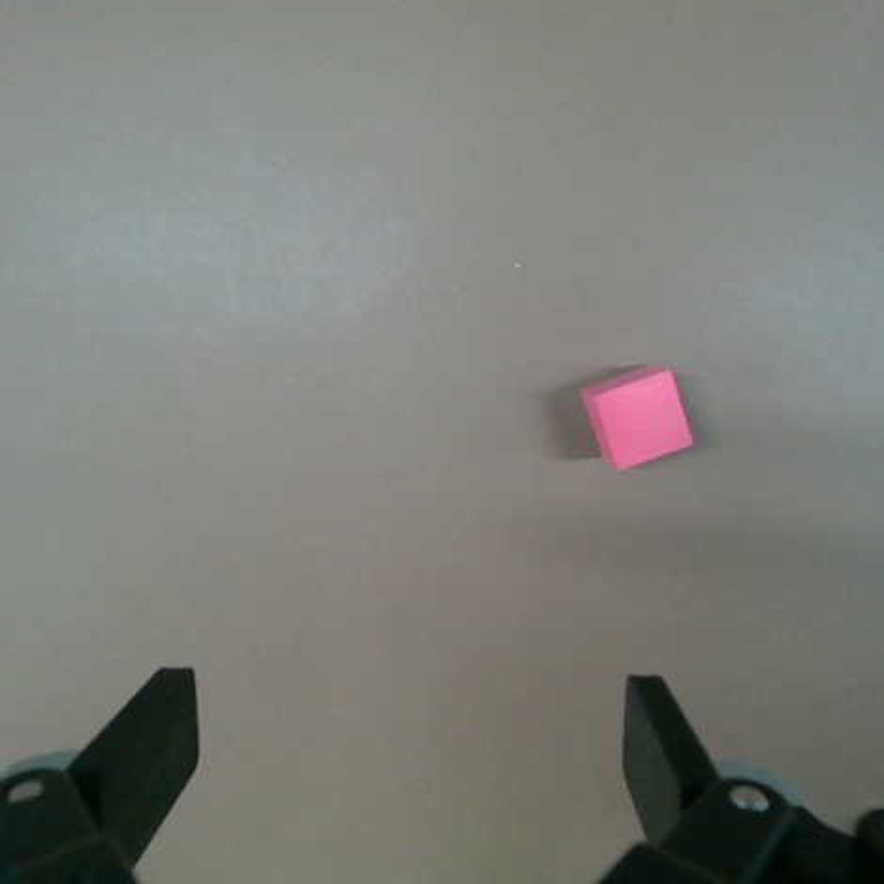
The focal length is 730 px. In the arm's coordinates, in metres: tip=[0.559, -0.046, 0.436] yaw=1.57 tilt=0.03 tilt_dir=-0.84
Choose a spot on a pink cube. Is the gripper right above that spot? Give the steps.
Pink cube: pixel (640, 420)
Going straight down, the gripper lands at: (458, 457)
Offset right in the picture ≈ 0.136 m
Offset up in the picture ≈ 0.034 m
Picture right, in the arm's axes = (cos(yaw), sin(yaw)) = (cos(1.57), sin(1.57)) = (0.001, 1.000)
Picture up, in the arm's axes = (-sin(yaw), cos(yaw)) = (-1.000, 0.001)
Move = offset right * picture right + offset up * picture up = 0.136 * (0.001, 1.000) + 0.034 * (-1.000, 0.001) = (-0.034, 0.136) m
Goal = tip + move = (0.559, -0.046) + (-0.034, 0.136) = (0.525, 0.090) m
Length of the move = sqrt((-0.034)^2 + 0.136^2) = 0.140 m
Lined up (within 0.02 m)? 0.140 >= 0.02, so no
